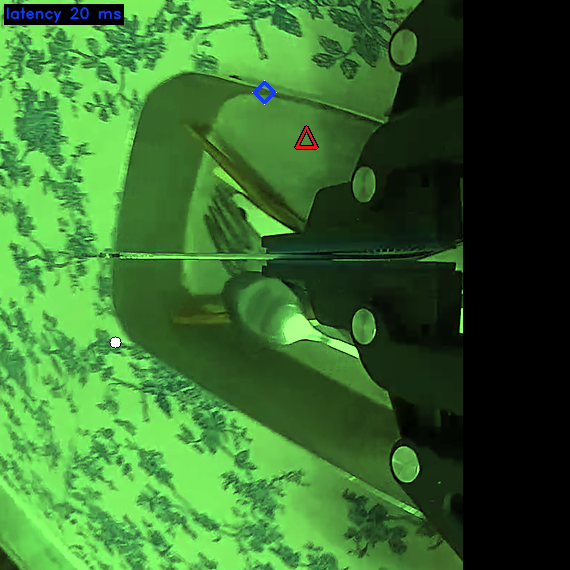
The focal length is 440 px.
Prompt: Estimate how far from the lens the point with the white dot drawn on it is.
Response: Its depth is about 288 mm.

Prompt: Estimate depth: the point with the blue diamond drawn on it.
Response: The point with the blue diamond drawn on it sits about 186 mm away.

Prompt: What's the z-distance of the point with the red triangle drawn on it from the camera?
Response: Somewhere near 186 mm.

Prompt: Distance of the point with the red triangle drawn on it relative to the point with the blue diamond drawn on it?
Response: Around 28 mm.

